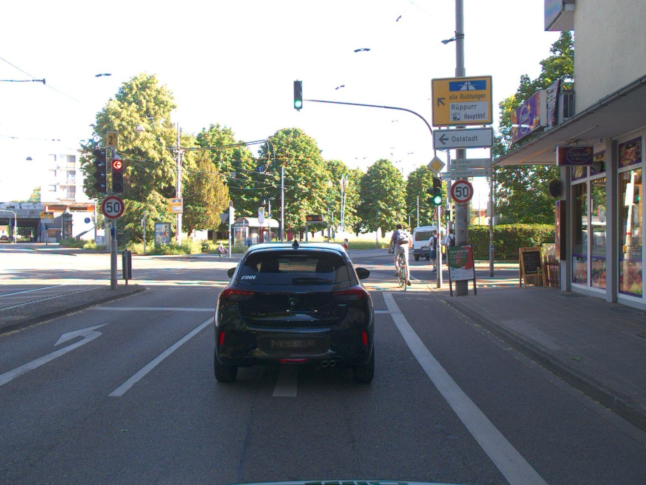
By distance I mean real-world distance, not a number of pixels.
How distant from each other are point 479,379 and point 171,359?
3731mm

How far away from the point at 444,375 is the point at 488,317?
4490mm

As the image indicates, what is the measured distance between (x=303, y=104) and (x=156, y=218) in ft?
141

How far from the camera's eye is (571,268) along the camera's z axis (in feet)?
52.8

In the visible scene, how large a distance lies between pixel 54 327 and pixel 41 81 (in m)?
8.89

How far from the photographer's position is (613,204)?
13.1 metres

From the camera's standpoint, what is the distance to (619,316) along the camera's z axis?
35.6 feet

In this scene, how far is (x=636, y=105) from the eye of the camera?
32.3 feet

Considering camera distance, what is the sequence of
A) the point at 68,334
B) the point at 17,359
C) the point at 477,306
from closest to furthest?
the point at 17,359 < the point at 68,334 < the point at 477,306

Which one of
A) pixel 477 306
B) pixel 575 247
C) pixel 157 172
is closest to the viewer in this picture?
pixel 477 306

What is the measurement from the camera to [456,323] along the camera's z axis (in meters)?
11.6

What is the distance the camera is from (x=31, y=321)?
35.4 feet

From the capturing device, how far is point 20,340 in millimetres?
9496

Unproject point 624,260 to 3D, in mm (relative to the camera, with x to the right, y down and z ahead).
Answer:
(5968, 328, 12917)

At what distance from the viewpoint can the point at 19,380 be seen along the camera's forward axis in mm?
6861

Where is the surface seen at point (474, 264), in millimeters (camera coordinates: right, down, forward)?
(8071, 1099, 34815)

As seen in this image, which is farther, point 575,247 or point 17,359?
point 575,247

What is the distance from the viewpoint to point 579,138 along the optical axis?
1323 centimetres

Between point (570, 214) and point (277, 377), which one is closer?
point (277, 377)

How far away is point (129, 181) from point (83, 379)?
61048 millimetres

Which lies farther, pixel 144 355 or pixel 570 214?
pixel 570 214

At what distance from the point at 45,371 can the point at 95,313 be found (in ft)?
18.4

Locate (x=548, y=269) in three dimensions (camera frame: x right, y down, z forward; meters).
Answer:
(6.46, 0.74, 18.72)
